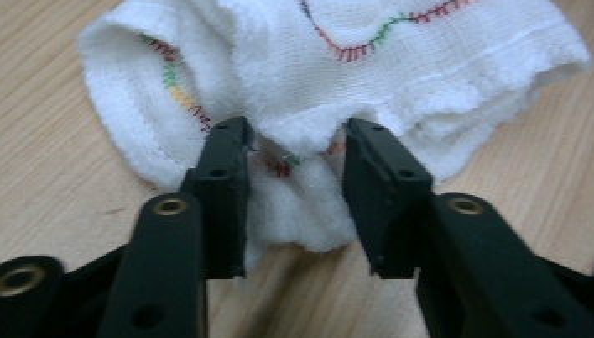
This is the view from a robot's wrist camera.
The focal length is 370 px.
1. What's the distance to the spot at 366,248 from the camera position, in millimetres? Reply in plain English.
The spot at 366,248 sits 84 millimetres from the camera.
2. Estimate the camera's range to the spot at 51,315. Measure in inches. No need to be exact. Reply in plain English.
The spot at 51,315 sits 2 inches from the camera.
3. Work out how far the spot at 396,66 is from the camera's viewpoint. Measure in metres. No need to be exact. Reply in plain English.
The spot at 396,66 sits 0.11 metres from the camera.
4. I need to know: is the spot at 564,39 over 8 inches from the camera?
no
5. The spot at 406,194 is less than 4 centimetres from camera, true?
no
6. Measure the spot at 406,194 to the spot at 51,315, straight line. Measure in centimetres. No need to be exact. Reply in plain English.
The segment joining the spot at 406,194 and the spot at 51,315 has a length of 6 centimetres.
